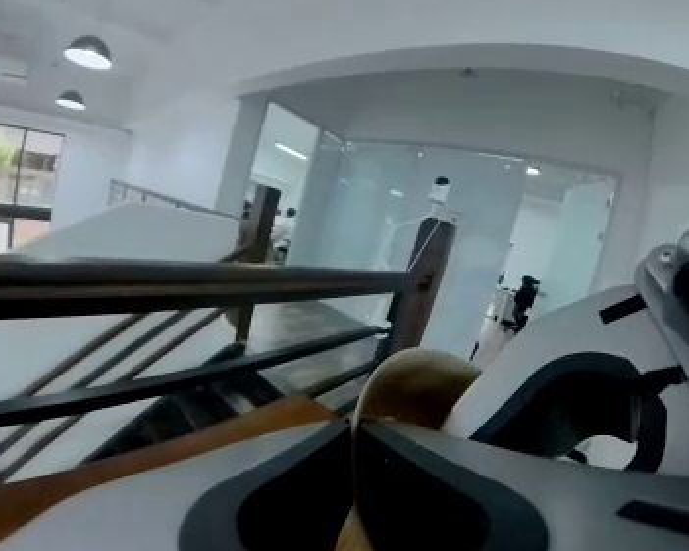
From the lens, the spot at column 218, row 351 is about 2240 millimeters away.
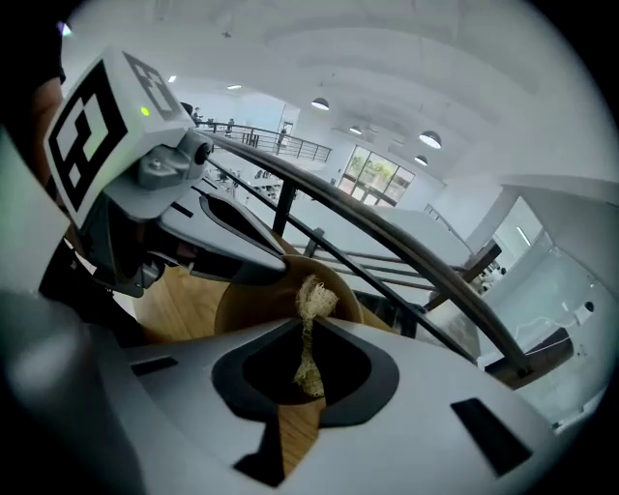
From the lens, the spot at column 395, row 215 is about 1681 millimeters away.
